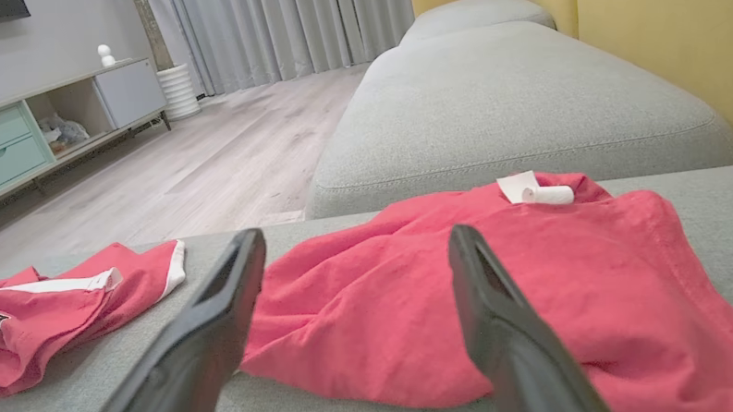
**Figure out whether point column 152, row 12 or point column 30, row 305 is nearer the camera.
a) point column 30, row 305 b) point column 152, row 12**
a) point column 30, row 305

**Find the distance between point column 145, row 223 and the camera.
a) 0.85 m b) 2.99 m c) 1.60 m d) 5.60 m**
c) 1.60 m

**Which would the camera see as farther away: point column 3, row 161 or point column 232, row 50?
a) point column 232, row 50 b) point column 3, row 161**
a) point column 232, row 50

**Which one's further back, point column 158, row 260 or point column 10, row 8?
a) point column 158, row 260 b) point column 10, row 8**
b) point column 10, row 8

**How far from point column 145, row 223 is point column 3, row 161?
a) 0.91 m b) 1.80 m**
a) 0.91 m

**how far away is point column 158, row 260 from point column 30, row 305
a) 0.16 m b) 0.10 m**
b) 0.10 m

